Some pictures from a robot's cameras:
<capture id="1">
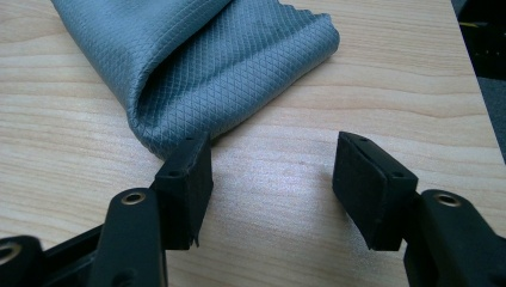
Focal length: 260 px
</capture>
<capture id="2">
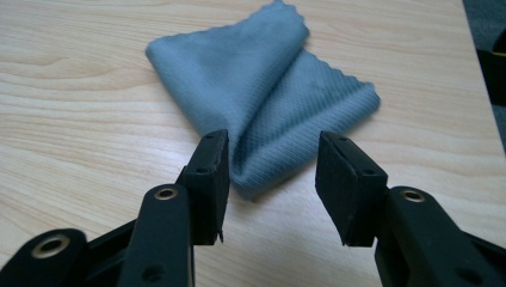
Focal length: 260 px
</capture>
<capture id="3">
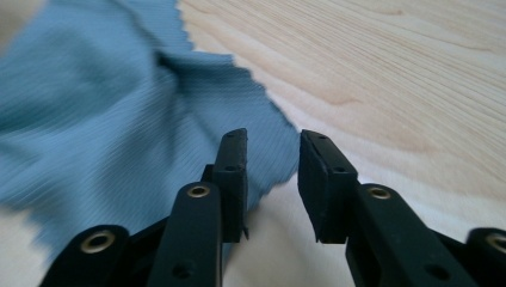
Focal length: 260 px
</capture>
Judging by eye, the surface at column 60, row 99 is 15.0 cm from the camera.
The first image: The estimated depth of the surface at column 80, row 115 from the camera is 12.5 cm.
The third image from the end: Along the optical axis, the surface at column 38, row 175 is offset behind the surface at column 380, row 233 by 4.0 cm.
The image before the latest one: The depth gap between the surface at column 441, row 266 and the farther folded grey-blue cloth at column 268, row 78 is 11.3 cm.
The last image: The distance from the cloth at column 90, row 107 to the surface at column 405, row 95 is 19.4 cm.
